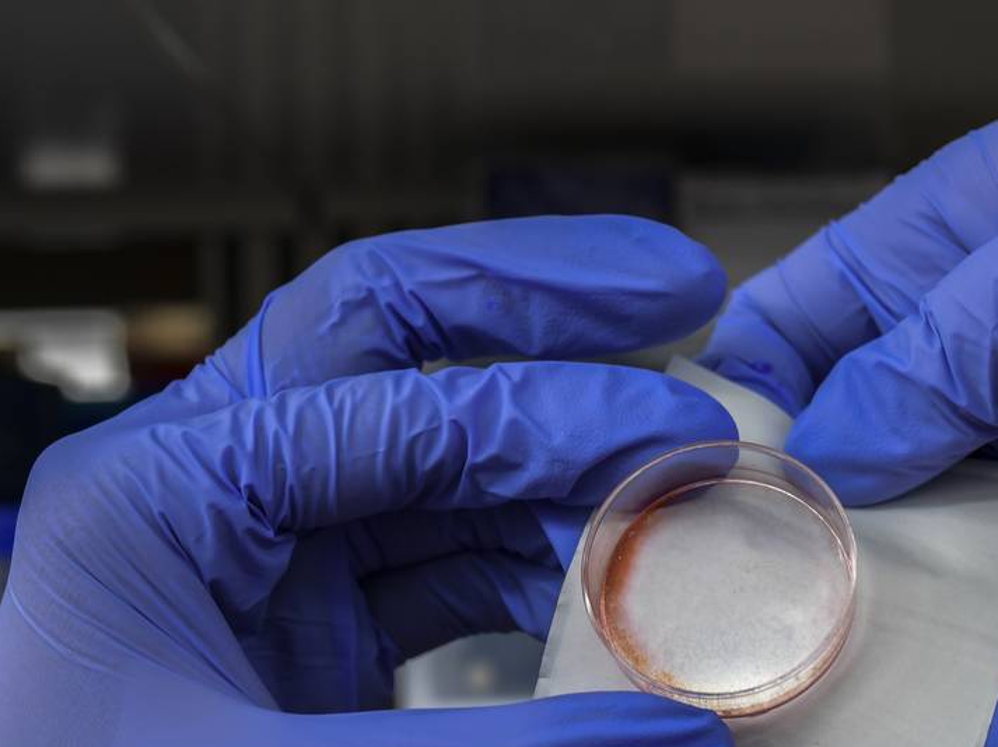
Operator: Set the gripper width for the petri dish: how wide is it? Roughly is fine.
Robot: That'd be about 4 cm.
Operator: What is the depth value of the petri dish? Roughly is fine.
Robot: 25 cm from the camera.
